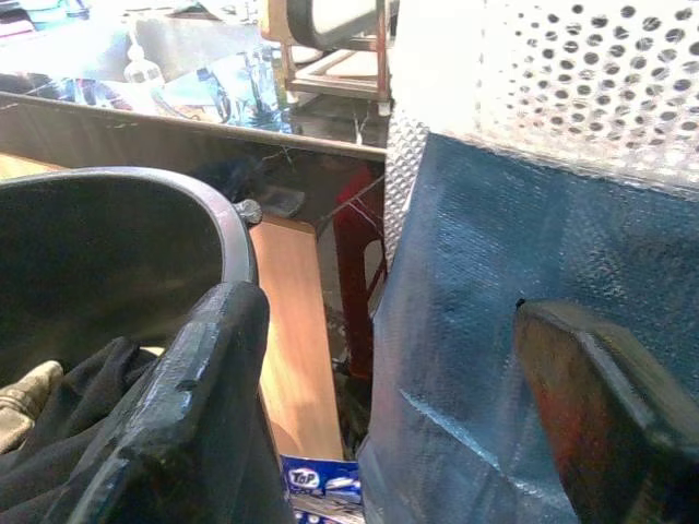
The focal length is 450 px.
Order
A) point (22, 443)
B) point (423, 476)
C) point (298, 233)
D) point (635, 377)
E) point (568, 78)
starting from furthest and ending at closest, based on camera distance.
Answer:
point (298, 233) > point (423, 476) > point (22, 443) > point (568, 78) > point (635, 377)

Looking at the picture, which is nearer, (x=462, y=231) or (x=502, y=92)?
(x=502, y=92)

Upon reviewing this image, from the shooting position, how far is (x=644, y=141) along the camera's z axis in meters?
0.169

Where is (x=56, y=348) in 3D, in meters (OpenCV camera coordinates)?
(-0.198, 0.061, 0.297)

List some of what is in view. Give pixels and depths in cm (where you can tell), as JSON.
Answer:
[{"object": "blue detergent pack", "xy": [321, 481], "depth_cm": 69.8}, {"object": "wooden floor", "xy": [289, 337]}]

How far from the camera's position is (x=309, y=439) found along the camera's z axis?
30.55 inches

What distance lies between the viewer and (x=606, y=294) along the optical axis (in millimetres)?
210

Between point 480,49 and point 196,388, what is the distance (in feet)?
0.597

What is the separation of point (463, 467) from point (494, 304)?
0.144m

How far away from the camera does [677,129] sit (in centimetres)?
16.1

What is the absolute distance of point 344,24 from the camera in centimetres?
37.2

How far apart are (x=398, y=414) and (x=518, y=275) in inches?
8.18

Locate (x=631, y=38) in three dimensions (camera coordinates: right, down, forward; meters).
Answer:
(0.098, -0.076, 0.154)

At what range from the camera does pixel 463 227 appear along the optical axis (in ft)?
0.844

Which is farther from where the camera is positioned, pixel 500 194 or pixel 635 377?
pixel 500 194

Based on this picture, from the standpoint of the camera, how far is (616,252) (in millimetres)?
200

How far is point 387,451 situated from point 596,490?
417 millimetres

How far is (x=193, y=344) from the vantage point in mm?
69
